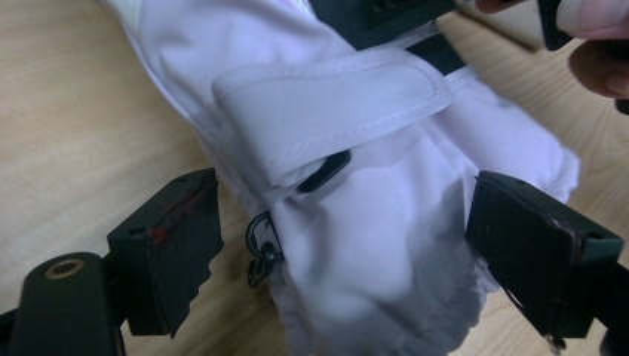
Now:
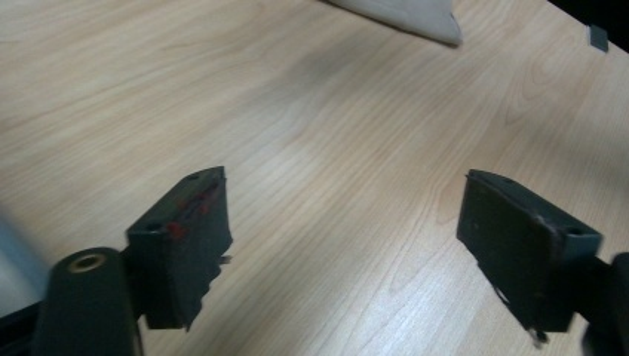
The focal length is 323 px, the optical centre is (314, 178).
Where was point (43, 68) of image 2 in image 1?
out of view
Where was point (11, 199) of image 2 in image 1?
out of view
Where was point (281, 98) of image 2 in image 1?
hidden
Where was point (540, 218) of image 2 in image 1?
on the gripper
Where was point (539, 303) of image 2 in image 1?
on the gripper
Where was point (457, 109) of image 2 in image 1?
hidden
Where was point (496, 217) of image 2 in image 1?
on the gripper
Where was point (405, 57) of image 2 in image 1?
[465, 51]
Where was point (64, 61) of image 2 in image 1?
out of view
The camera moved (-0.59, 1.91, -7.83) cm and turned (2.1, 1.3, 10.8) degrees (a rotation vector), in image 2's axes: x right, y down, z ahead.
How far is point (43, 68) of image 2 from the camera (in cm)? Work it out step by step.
Same point in image 1: out of view, so can't triangulate
Depth ≈ 20.4 cm
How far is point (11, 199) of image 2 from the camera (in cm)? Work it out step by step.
Same point in image 1: out of view, so can't triangulate
Depth ≈ 16.5 cm
